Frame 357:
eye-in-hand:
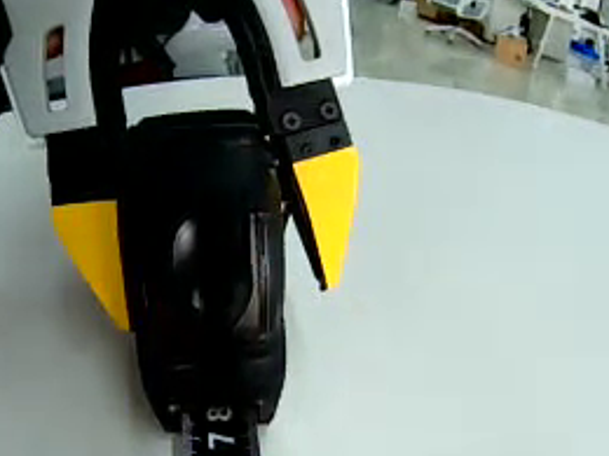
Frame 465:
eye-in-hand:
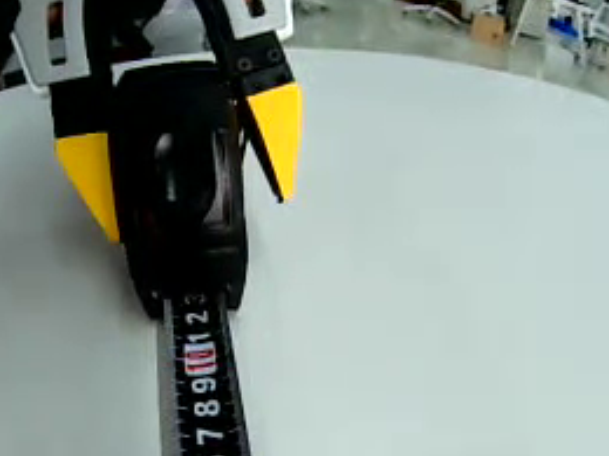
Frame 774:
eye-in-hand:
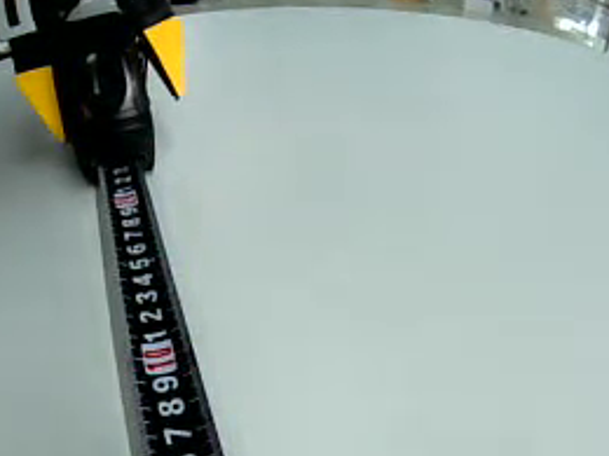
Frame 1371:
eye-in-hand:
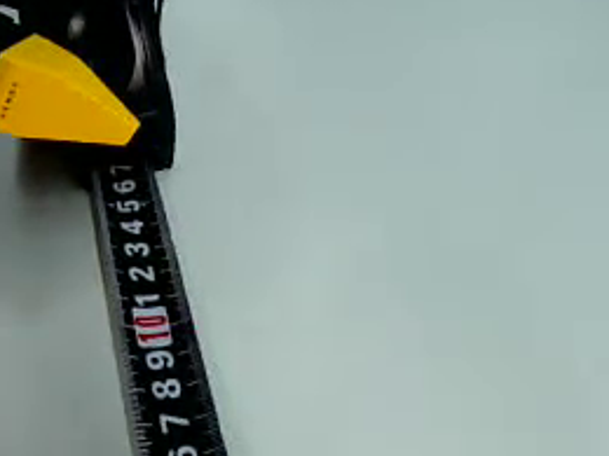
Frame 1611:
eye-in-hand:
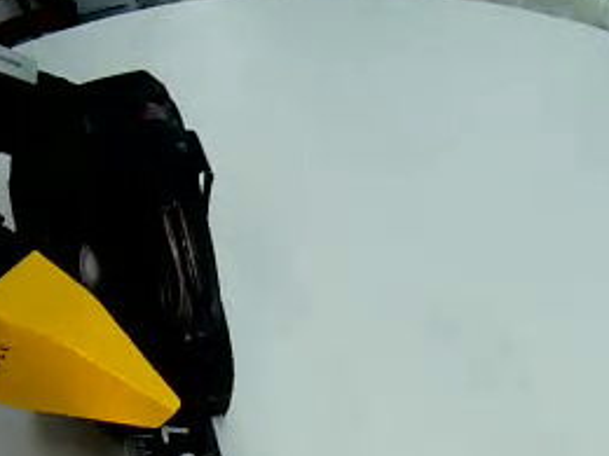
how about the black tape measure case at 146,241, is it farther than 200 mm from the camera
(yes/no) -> no
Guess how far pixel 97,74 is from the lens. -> That's 329 mm.
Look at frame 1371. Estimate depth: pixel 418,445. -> Estimated at 133 mm.
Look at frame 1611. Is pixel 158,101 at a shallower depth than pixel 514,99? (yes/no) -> yes
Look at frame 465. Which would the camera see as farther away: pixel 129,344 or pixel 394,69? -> I think pixel 394,69.
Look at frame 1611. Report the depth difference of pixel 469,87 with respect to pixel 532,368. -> About 143 mm.
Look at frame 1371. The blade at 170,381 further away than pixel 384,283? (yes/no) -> no
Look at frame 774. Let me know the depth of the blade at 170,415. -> 140 mm or so.
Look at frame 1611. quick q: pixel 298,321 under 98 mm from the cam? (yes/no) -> no
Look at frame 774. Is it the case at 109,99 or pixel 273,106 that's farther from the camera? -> Pixel 273,106, I'd say.
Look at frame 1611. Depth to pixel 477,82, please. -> Pixel 477,82 sits about 314 mm away.
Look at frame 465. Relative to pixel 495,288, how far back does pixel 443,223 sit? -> It's 36 mm farther away.
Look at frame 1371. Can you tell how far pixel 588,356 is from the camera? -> I'd estimate 156 mm.
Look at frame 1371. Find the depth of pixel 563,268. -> Around 178 mm.
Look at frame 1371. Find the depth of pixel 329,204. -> Somewhere near 181 mm.
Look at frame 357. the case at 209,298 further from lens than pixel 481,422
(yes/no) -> no
